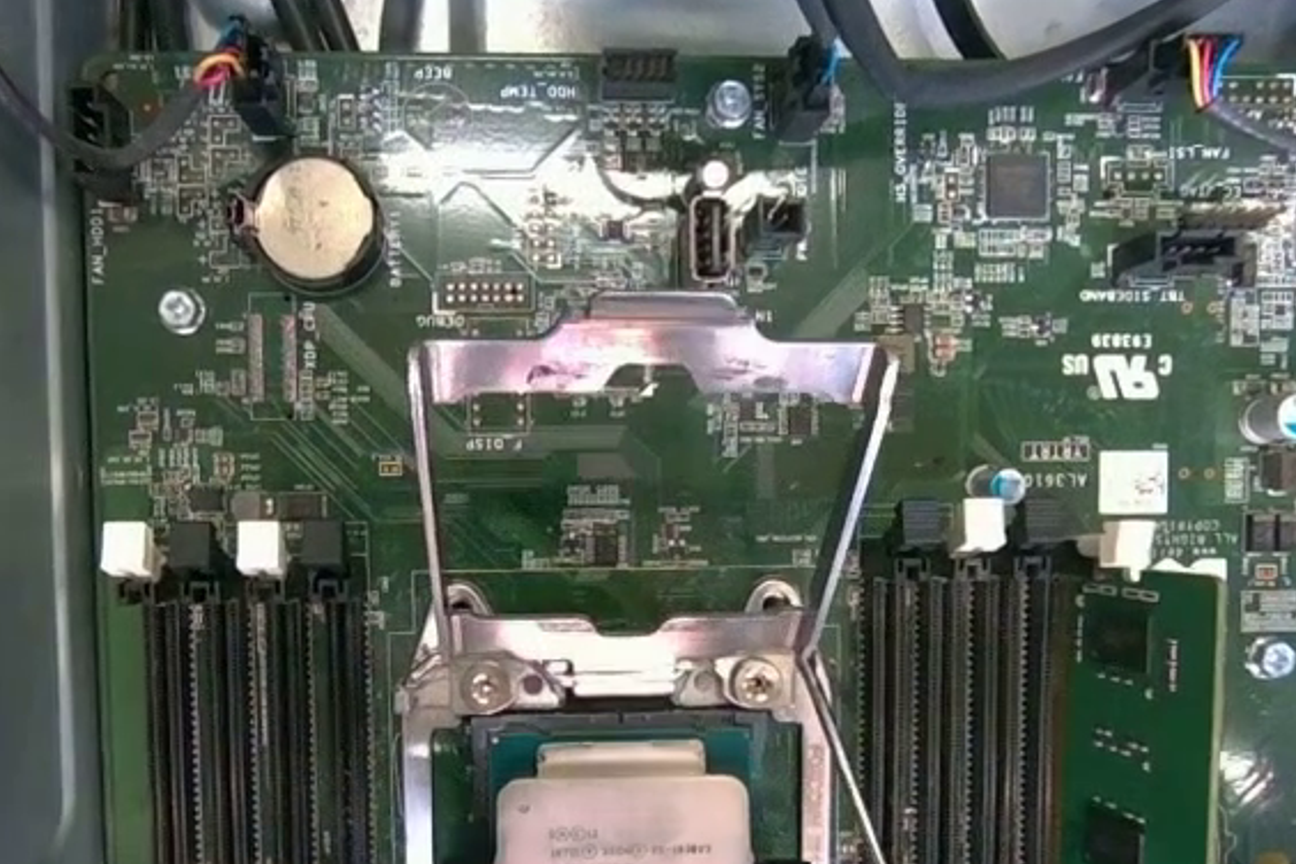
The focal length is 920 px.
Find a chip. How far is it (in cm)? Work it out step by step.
Pixel: (1016, 175)
Opposite edges: (1017, 152), (1017, 219)
Size in pixels = 219 - 152 = 67 px
True size ~ 1.2 cm
Distance = focal length * true size / size in pixels = 920 * 1.2 / 67 = 16.5 cm
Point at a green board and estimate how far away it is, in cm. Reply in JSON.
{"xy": [628, 508], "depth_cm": 16.0}
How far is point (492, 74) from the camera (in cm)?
15.6
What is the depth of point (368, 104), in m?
0.15
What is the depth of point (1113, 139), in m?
0.16
